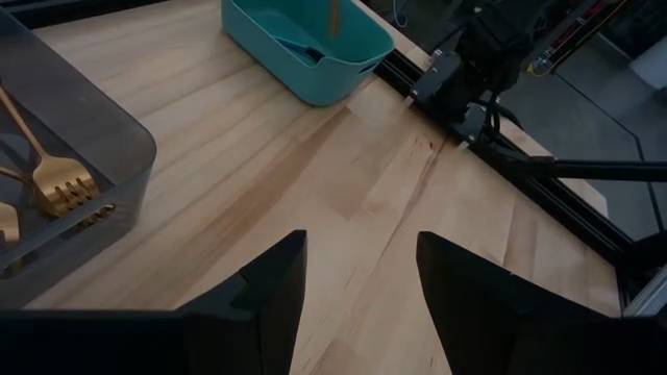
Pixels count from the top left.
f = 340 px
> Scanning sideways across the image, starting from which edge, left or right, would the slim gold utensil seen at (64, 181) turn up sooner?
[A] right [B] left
[B] left
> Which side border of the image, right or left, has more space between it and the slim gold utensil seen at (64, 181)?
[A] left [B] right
[B] right
